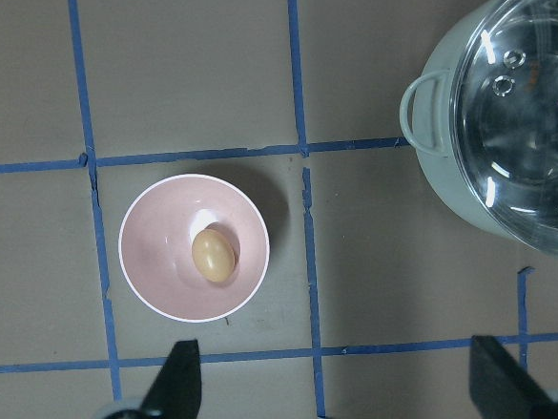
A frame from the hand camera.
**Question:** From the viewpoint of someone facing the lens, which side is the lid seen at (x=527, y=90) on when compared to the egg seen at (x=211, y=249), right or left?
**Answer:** left

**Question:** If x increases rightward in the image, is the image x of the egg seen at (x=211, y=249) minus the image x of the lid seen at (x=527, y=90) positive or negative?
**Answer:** negative

